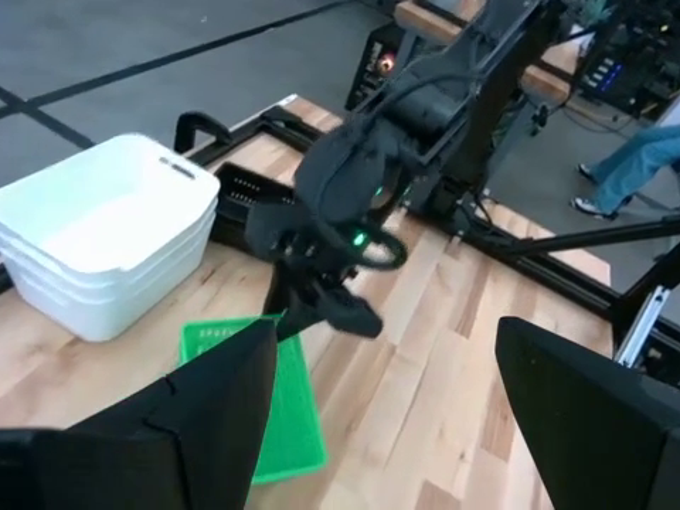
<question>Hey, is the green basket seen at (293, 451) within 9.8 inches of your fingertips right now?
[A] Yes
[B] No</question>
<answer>[B] No</answer>
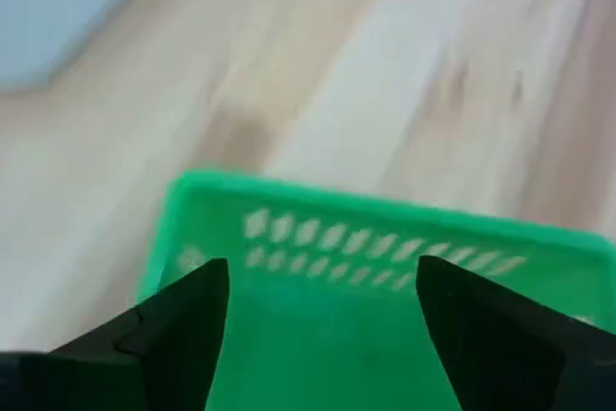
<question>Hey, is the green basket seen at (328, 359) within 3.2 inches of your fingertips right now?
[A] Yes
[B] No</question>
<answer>[A] Yes</answer>
